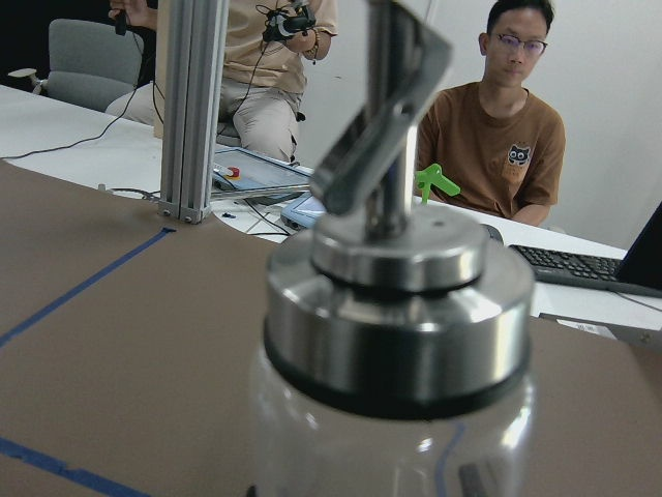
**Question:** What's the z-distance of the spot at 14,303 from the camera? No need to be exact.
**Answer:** 46 cm

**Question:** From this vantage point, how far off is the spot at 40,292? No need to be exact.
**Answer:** 48 cm

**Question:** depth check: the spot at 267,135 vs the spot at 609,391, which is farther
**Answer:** the spot at 267,135

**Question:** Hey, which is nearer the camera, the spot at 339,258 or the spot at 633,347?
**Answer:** the spot at 339,258

